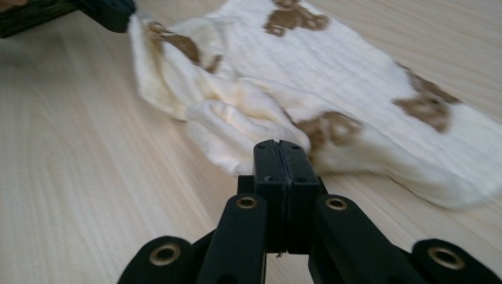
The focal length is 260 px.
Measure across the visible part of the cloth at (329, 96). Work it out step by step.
True span ≈ 25.5 cm
Endpoints: (135, 67), (493, 122)
Span in the image = √((493 − 135)² + (122 − 67)²) = 362 px
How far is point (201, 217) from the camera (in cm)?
15.5
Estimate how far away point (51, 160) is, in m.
0.187
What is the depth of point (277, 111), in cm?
14.2
